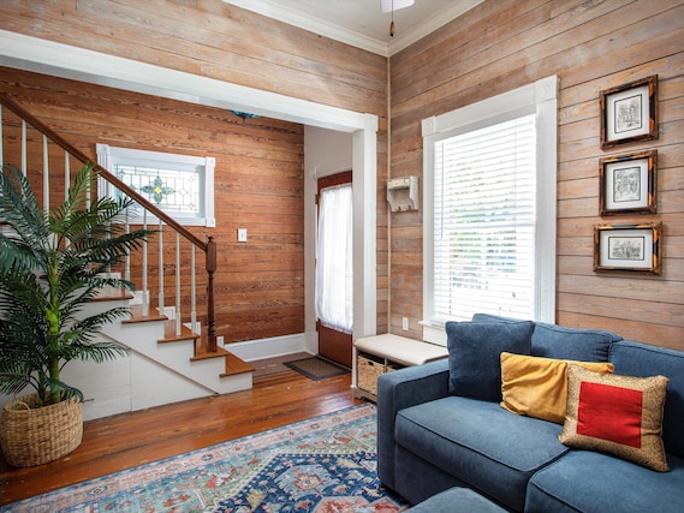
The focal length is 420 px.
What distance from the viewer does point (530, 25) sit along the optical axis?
2.66m

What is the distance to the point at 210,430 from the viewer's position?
3.03 m

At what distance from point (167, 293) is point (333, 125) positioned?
8.01 feet

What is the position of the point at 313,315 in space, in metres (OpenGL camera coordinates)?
(-0.35, -0.73, -5.21)

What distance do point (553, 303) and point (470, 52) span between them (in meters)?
1.90

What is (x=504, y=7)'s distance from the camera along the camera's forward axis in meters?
2.82

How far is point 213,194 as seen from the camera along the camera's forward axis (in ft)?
15.2

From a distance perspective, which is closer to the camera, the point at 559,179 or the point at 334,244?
the point at 559,179

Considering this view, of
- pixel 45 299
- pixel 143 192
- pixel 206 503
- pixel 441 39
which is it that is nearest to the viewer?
pixel 206 503

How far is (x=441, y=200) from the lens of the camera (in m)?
3.30

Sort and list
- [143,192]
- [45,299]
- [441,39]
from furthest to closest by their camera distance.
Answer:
[143,192]
[441,39]
[45,299]

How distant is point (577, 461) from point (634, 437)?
0.78 feet

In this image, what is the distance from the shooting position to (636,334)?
218 cm

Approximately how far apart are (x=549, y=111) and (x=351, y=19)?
1.76m

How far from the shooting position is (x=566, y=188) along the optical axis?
2.47 metres

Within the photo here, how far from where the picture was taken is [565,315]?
2496 millimetres

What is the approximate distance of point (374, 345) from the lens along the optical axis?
11.1ft

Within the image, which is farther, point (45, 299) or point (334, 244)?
point (334, 244)

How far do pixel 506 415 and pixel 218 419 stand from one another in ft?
7.07

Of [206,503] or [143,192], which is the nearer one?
[206,503]

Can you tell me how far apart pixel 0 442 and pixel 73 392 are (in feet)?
1.96

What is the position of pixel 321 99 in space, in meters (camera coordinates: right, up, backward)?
(-0.16, 1.29, -3.46)

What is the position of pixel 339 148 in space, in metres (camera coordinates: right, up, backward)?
(-0.02, 1.19, -4.61)
